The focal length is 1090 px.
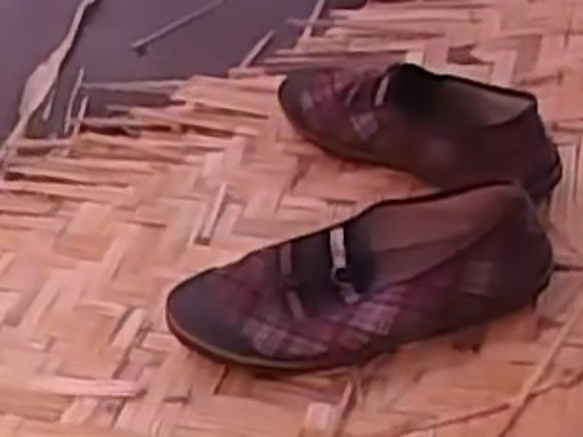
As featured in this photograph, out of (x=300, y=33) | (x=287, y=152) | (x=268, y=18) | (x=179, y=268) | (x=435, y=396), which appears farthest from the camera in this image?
(x=268, y=18)

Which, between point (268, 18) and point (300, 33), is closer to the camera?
point (300, 33)

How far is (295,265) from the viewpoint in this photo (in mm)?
766

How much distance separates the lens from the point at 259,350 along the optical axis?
0.718 m

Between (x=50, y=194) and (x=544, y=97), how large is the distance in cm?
42.8

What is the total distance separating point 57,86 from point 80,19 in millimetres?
130

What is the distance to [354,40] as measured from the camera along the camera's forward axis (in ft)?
3.461

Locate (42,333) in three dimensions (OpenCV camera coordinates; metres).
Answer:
(-0.186, 0.086, 0.812)

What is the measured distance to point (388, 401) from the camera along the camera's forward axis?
70.0 centimetres

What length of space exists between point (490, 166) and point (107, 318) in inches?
11.93

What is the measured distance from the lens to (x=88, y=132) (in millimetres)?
1037

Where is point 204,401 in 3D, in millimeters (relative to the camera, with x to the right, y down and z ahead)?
(-58, 122, 727)

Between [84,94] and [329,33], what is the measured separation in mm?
251

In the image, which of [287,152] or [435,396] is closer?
[435,396]

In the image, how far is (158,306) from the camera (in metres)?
0.814

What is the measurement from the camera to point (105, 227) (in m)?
0.894

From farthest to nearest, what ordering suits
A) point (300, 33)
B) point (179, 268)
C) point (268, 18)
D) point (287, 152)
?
1. point (268, 18)
2. point (300, 33)
3. point (287, 152)
4. point (179, 268)

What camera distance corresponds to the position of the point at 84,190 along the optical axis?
0.947 m

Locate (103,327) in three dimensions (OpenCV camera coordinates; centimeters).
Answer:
(-14.0, 8.1, 81.1)

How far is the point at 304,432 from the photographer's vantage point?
0.693m

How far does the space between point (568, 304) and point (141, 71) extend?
0.624m

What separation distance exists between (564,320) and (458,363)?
74 millimetres

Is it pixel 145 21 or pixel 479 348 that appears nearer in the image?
pixel 479 348
